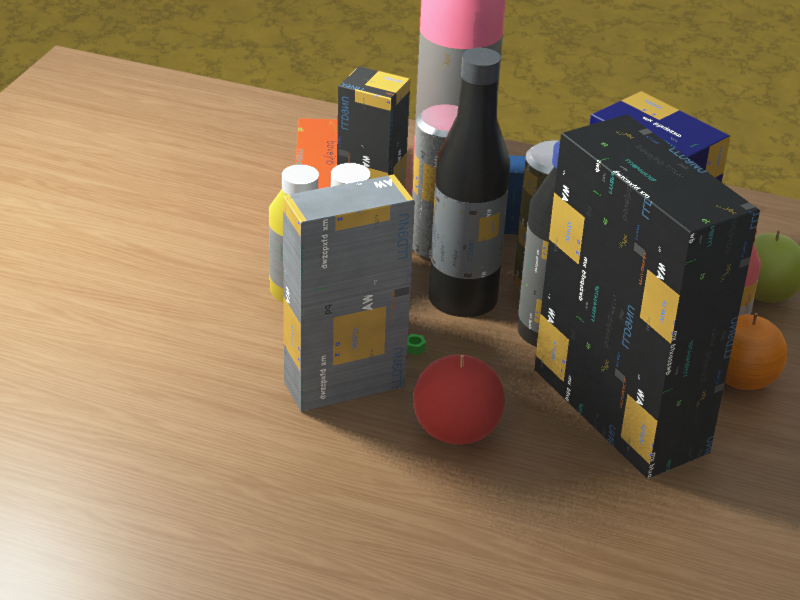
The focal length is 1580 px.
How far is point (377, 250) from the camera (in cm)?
117.3
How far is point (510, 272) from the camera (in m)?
1.400
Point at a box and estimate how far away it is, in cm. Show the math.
Pixel: (642, 291)
Endpoints: (606, 438), (666, 142)
Apparent size = sqrt((666 - 606)**2 + (438 - 142)**2) = 302 px
True size ~ 23.5 cm
Distance from the camera = focal length * true size / apparent size = 1580 * 23.5 / 302 = 122.9 cm
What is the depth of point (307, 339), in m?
1.195
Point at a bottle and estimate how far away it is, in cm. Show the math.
Pixel: (470, 196)
Endpoints: (435, 180), (507, 184)
Apparent size = sqrt((507 - 435)**2 + (184 - 180)**2) = 72 px
True size ~ 5.8 cm
Distance from the camera = focal length * true size / apparent size = 1580 * 5.8 / 72 = 127.3 cm
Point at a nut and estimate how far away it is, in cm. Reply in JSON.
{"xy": [416, 344], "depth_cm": 129.7}
